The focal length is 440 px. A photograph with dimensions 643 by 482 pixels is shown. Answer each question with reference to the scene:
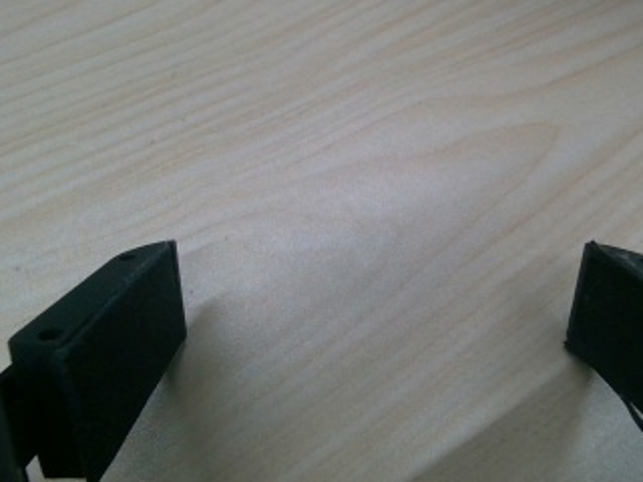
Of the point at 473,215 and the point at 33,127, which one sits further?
the point at 33,127

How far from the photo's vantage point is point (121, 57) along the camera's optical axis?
0.146 meters

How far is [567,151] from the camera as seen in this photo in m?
0.120

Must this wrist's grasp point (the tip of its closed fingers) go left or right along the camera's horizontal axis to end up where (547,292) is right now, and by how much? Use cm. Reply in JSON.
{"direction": "right", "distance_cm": 4.1}

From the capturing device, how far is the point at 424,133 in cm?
12.6

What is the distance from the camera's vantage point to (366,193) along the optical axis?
0.386 ft

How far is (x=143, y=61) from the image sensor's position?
0.144 m

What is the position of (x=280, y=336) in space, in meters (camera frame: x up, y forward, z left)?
(-0.022, 0.102, 0.009)

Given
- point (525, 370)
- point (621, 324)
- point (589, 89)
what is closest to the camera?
point (621, 324)

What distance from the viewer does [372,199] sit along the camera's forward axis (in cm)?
11.7

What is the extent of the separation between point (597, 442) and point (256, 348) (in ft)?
0.248

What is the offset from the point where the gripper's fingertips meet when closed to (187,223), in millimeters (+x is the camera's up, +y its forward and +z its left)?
(12, 3, 49)

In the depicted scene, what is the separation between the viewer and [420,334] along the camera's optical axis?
100mm

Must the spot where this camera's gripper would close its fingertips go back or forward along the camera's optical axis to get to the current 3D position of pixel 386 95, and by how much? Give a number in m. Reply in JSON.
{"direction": "forward", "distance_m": 0.020}

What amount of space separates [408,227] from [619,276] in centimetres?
4.9

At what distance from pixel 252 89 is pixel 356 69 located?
0.110 ft

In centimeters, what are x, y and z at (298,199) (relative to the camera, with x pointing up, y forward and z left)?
(1.1, 11.8, 0.6)

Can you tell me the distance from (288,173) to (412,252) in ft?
0.134

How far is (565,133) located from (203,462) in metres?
0.127

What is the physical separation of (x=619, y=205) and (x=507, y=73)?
0.175ft

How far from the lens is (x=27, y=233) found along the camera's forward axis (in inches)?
4.62

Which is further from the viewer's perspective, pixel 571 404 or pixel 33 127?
pixel 33 127

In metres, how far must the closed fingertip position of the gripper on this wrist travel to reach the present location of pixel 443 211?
0.024

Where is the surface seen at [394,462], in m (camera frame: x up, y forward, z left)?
(-0.046, 0.089, -0.015)

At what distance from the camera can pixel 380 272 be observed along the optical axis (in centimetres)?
10.7

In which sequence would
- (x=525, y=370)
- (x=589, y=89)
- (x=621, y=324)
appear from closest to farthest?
(x=621, y=324) → (x=525, y=370) → (x=589, y=89)

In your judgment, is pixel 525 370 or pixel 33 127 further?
pixel 33 127
